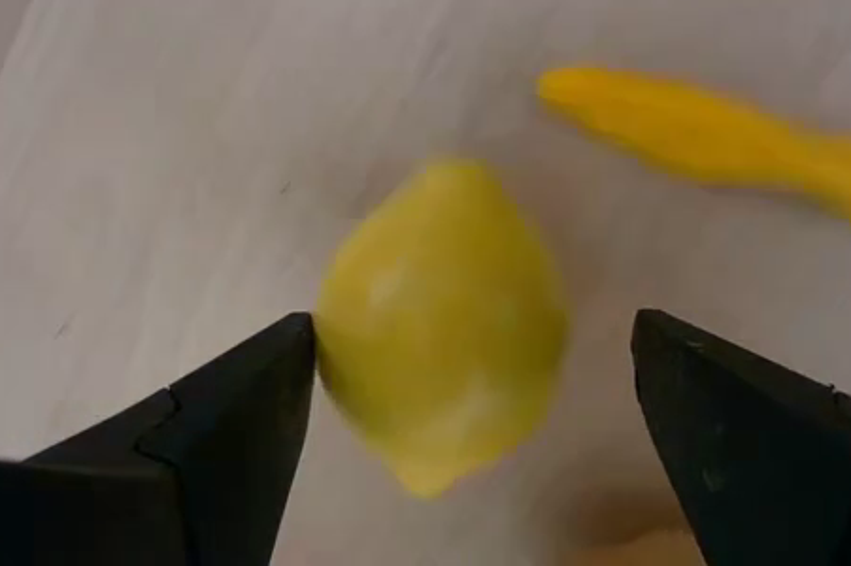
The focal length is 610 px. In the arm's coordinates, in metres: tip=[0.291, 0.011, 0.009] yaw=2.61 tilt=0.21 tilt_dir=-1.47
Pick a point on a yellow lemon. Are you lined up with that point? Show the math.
Yellow lemon: pixel (440, 317)
Going straight down, the gripper lands at: (458, 338)
Error right in the picture: about -0.002 m
Error up in the picture: about 0.008 m
Picture right, in the arm's axes = (cos(yaw), sin(yaw)) = (cos(2.61), sin(2.61)) = (-0.862, 0.507)
Picture up, in the arm's axes = (-sin(yaw), cos(yaw)) = (-0.507, -0.862)
Move = error right * picture right + error up * picture up = -0.002 * (-0.862, 0.507) + 0.008 * (-0.507, -0.862) = (-0.002, -0.008) m
Goal = tip + move = (0.291, 0.011) + (-0.002, -0.008) = (0.289, 0.003) m
Length of the move = sqrt((-0.002)^2 + (-0.008)^2) = 0.008 m
Lined up (within 0.02 m)? 0.008 < 0.02, so yes
